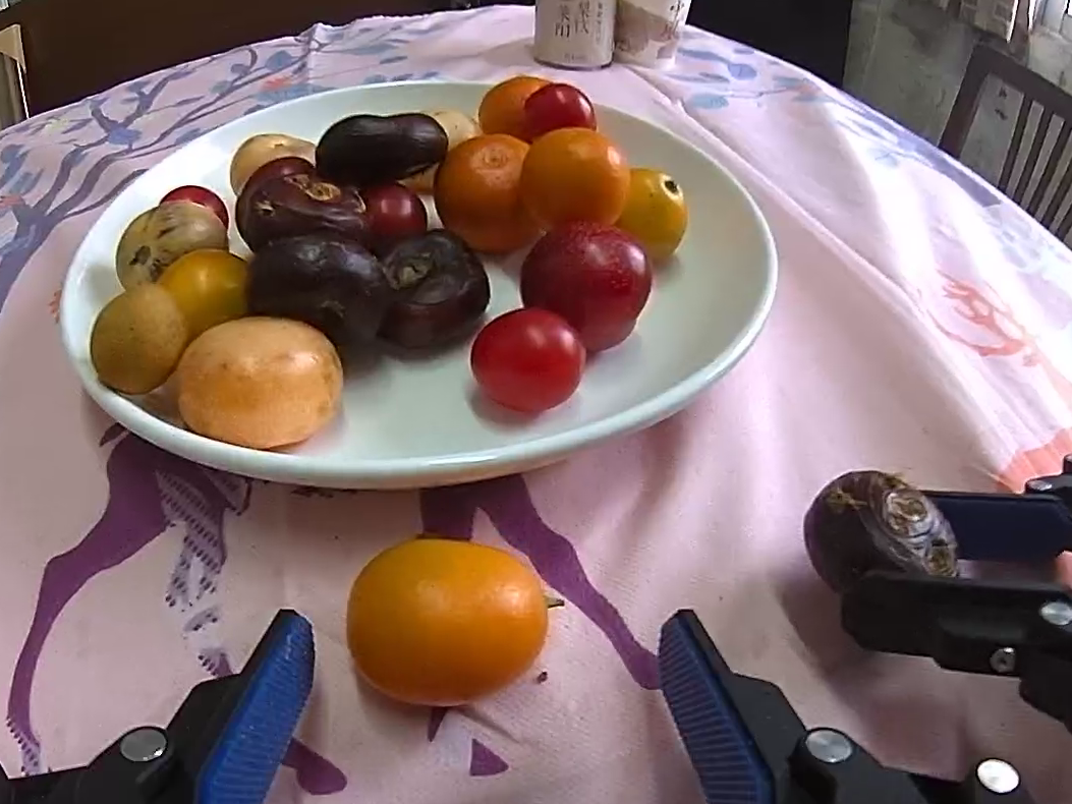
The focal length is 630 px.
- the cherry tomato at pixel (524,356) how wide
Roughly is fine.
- Roughly 29 millimeters.
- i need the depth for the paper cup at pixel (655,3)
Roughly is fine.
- Roughly 384 millimeters.
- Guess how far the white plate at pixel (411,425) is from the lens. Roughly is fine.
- Roughly 172 millimeters.
